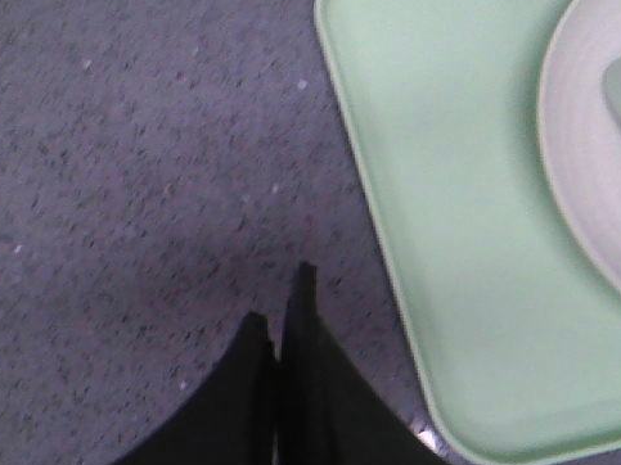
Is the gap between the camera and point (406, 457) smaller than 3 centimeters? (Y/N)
N
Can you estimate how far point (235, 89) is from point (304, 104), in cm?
3.6 centimeters
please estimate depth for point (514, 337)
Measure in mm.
301 millimeters
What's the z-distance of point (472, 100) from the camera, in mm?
322 millimeters
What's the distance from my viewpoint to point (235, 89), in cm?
32.3 centimeters
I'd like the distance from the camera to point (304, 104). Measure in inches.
12.7 inches
